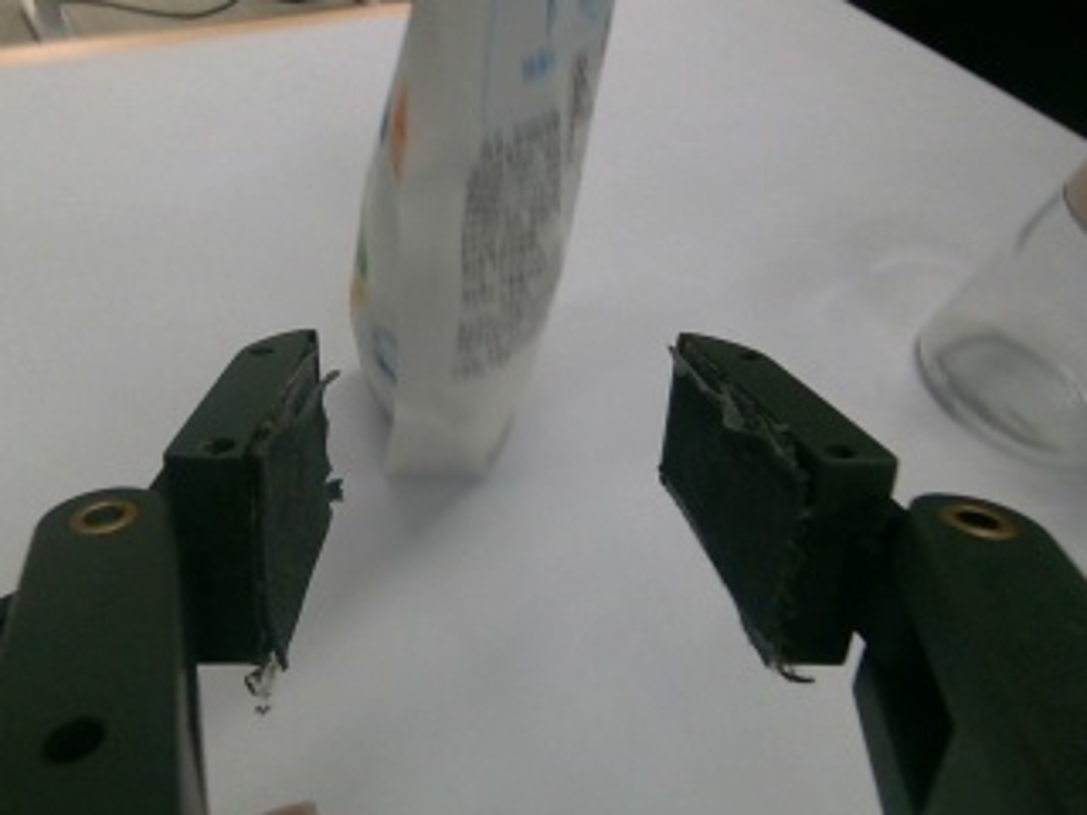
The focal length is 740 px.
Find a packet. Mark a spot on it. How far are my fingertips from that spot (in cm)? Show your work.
Where the fingertips would meet: pixel (481, 376), depth ≈ 10.8 cm
Packet: pixel (477, 168), depth ≈ 13.7 cm
Ahead = object depth - fingertip depth = 13.7 - 10.8 = 2.9 cm
Right of the fingertips ≈ 0.1 cm
Down from the fingertips ≈ -4.0 cm
Straight-line distance = √(ahead² + right² + down²) = √(2.9² + 0.1² + (-4.0)²) = 4.9 cm
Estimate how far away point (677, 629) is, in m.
0.20
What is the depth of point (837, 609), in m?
0.08
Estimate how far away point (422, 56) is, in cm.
12.2
